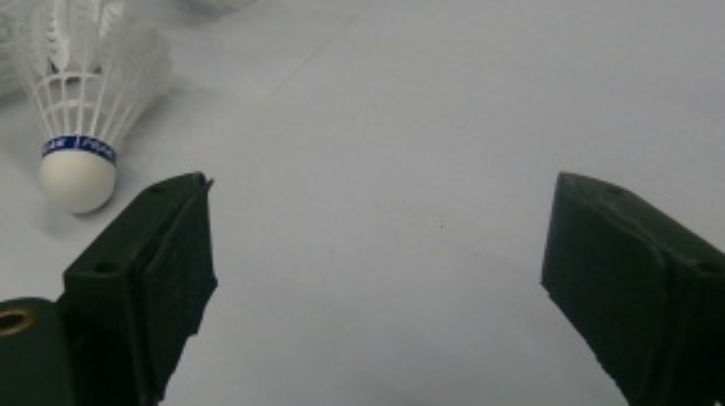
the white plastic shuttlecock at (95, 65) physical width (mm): 51
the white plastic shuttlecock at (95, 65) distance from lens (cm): 20.4
